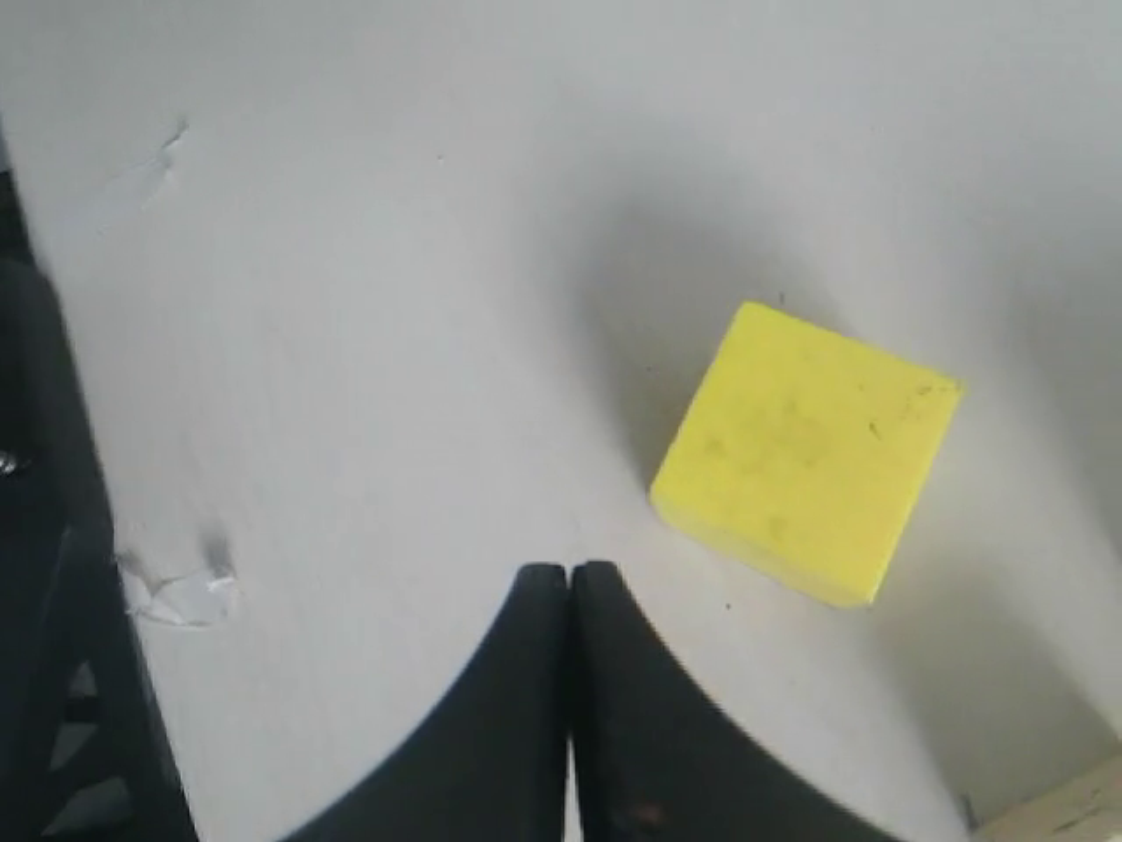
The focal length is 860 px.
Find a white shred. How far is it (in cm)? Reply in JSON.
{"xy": [176, 588], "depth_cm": 30.8}
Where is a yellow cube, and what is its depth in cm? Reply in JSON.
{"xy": [807, 448], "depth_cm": 21.7}
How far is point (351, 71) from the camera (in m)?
0.355
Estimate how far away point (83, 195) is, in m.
0.364
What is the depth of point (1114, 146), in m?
0.283
